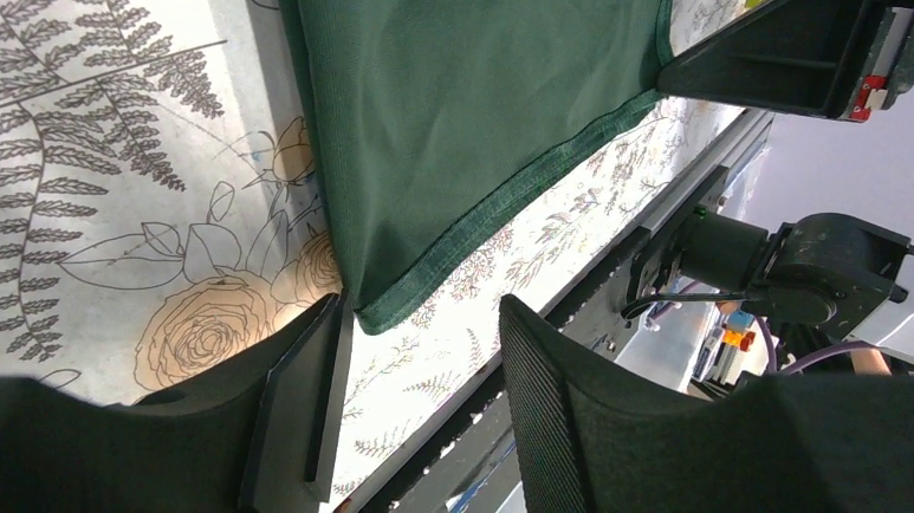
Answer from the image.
Q: What's the left-right separation from the fingertips to the cloth seen at <480, 54> (millimetres)?
A: Best guess: 20 millimetres right.
Q: tcp to the cloth seen at <480, 54> along the approach axis, how far
Report lengths in millimetres.
A: Roughly 77 millimetres.
